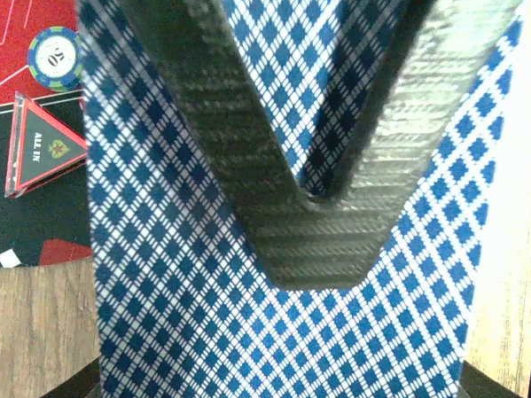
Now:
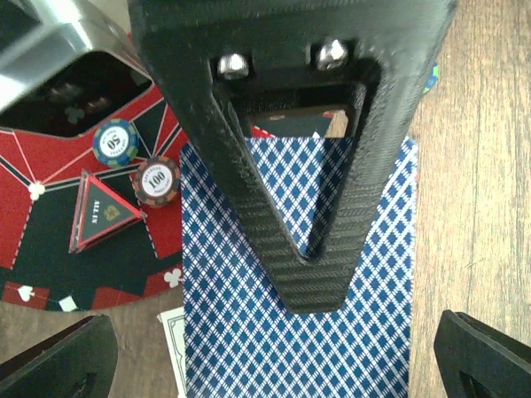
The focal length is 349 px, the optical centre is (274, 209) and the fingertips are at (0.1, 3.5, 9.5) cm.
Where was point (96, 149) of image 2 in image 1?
[32, 66]
